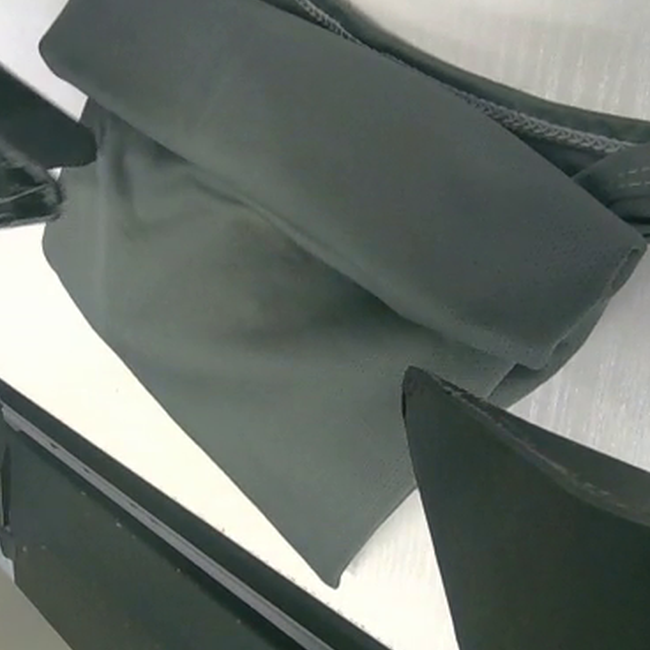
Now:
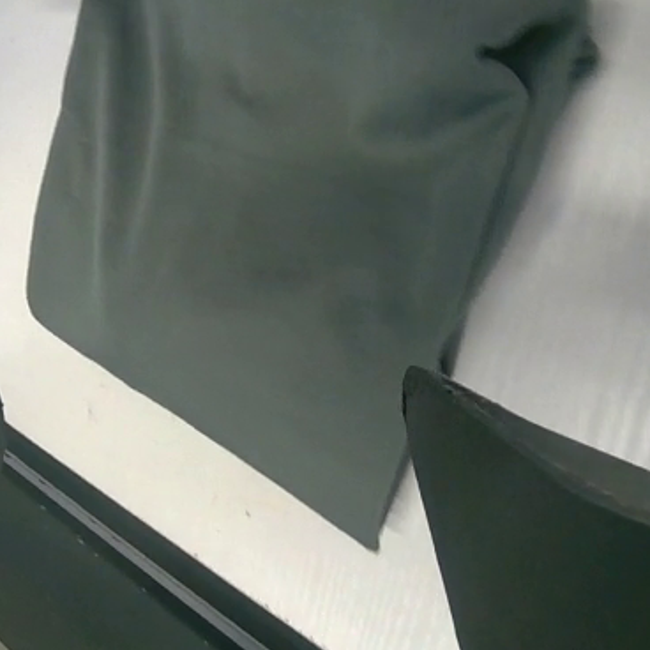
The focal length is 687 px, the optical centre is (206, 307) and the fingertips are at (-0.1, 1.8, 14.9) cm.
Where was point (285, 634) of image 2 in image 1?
[317, 610]
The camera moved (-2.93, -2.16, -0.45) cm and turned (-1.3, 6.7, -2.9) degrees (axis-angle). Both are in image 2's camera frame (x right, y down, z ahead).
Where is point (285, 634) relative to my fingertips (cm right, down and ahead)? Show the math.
Match in image 1: (317, 610)
Lens distortion: small
With the camera's turn undone = (317, 610) rotated by (1.3, -6.7, 2.9) degrees = (220, 592)
Parallax in x = 220 - 285 = -65 px
Pixels from centre = 220 - 206 = 14 px
Depth = (focal length × move right - pixels from centre × move ahead) / parallax = (687 × (-2.93) - 14 × (-0.45)) / (-65) = (-2012.91 - (-6.3)) / (-65) = -2006.61 / (-65) = 30.9 cm
Right of the camera ≈ 3.6 cm
Down from the camera ≈ 14.8 cm
From the fingertips = (right, down, depth) - fingertips = (3.6, 14.8, 30.9) - (-0.1, 1.8, 14.9) = (3.7, 13.0, 16.0) cm
Between the fingers? no
